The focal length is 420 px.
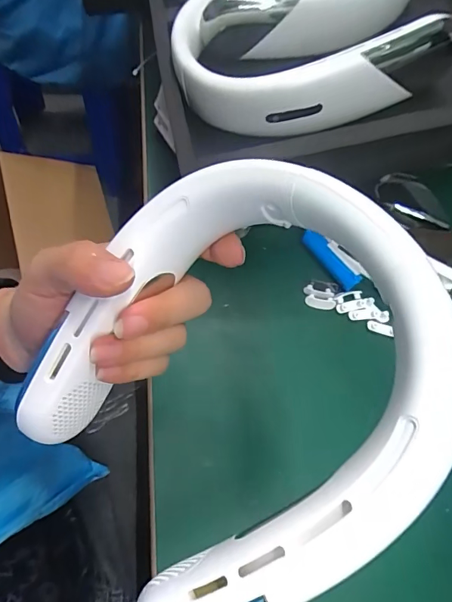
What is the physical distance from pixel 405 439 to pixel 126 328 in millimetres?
131

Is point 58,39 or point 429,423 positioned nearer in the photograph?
point 429,423

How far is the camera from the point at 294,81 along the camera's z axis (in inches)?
12.79

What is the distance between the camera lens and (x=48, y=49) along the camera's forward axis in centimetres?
112.7

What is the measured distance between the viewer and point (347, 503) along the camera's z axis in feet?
0.466

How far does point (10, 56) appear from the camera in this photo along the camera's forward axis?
1141mm

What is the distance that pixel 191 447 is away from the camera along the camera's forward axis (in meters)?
0.331

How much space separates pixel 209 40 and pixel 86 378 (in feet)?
1.231

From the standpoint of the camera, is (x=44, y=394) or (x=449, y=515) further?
(x=449, y=515)

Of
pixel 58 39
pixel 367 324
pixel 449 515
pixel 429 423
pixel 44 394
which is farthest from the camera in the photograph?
pixel 58 39

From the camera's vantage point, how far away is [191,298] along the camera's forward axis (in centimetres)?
22.7

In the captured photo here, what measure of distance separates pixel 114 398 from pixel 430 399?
1.362 feet

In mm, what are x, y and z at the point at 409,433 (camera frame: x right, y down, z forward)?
(58, 43, 137)

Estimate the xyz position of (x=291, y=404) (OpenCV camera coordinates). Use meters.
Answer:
(0.055, 0.090, 0.359)

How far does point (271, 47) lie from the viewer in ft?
1.360

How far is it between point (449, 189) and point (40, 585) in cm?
53.6

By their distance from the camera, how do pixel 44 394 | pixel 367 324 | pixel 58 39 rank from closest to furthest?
pixel 44 394
pixel 367 324
pixel 58 39

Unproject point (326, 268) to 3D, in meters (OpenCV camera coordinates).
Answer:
(0.093, -0.028, 0.411)

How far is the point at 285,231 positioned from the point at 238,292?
0.082 meters

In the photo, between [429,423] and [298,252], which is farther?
[298,252]

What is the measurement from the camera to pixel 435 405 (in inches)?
5.35

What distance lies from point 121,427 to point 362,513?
37.3 cm

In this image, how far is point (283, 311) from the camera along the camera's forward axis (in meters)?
0.401
